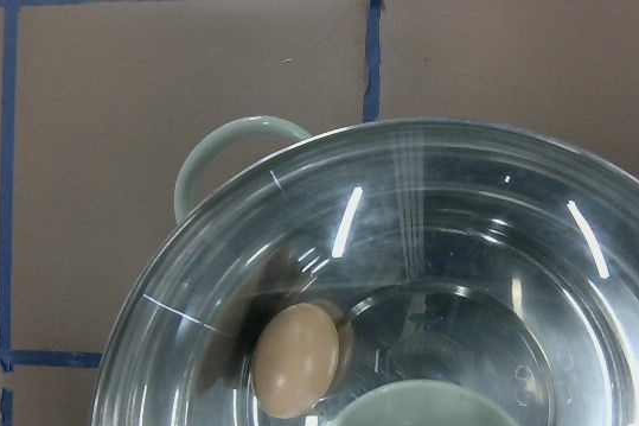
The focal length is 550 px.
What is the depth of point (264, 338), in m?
0.267
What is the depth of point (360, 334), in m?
0.288
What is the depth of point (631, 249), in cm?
20.4
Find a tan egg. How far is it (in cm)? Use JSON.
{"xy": [296, 350], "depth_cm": 26.7}
